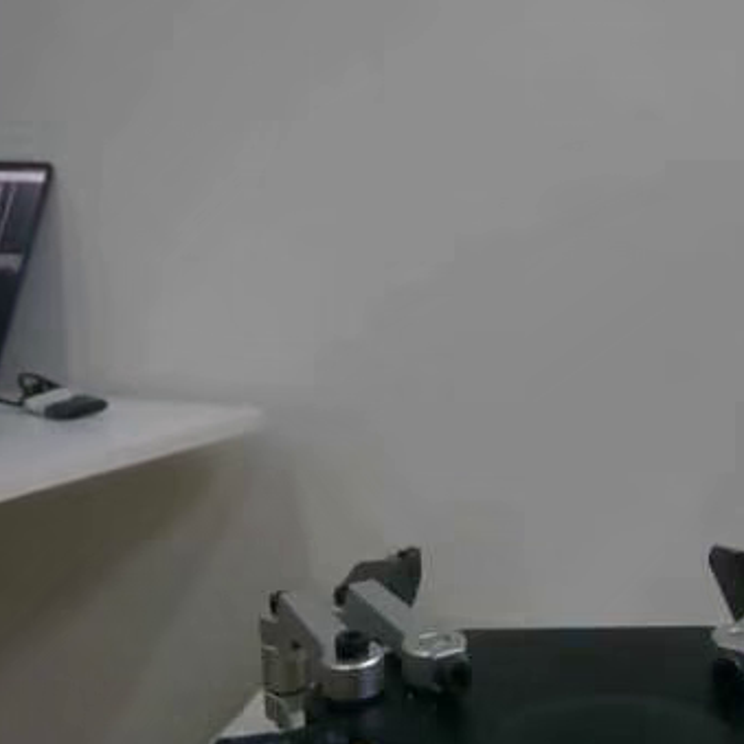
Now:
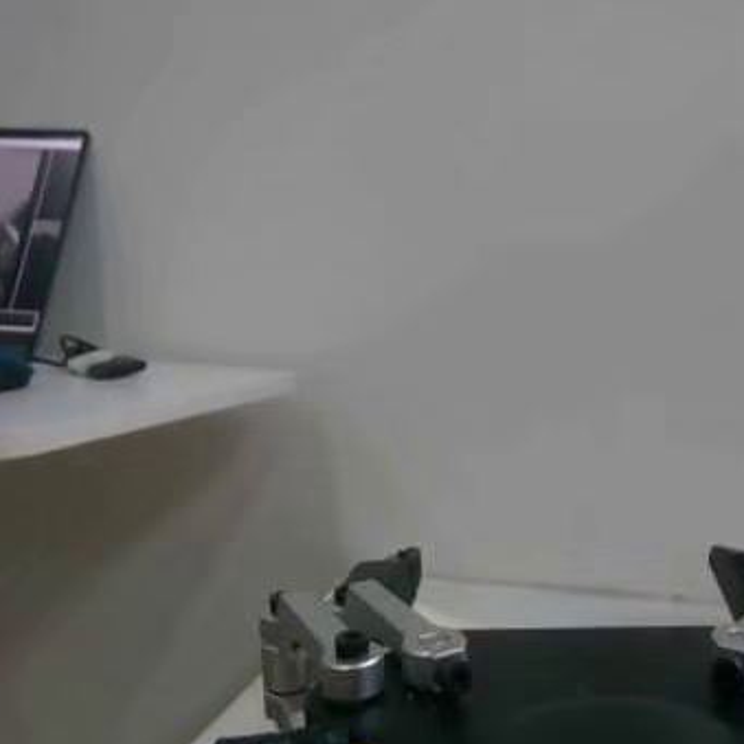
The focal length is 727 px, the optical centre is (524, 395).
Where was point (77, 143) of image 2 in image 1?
[41, 176]
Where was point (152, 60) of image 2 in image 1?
[119, 91]
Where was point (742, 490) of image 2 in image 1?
[721, 524]
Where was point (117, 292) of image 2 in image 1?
[81, 327]
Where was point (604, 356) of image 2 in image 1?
[580, 389]
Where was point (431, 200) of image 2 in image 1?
[403, 233]
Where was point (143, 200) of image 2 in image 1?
[109, 233]
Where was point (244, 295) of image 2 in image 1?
[213, 329]
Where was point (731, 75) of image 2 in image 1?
[704, 109]
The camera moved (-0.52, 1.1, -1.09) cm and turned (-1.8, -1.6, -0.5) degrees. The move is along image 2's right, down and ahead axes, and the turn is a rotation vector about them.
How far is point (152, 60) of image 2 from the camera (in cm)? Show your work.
Same point in image 1: (119, 91)
Lens distortion: small
Corrected for the turn = (119, 91) rotated by (1.8, 1.6, 0.5) degrees = (143, 65)
Shift in x = 143 - 152 = -9 px, too small to triangulate
Depth by eye ≈ 72.1 cm
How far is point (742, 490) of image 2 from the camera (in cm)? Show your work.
Same point in image 1: (721, 524)
Lens distortion: small
Corrected for the turn = (721, 524) rotated by (1.8, 1.6, 0.5) degrees = (741, 503)
Shift in y = 503 - 490 = 13 px
Pixels from centre = 503 - 395 = 108 px
Depth = (focal length × move down - pixels from centre × move ahead) / shift = (727 × 1.1 - 108 × (-1.09)) / 13 = (799.7 - (-117.72)) / 13 = 917.42 / 13 = 70.6 cm
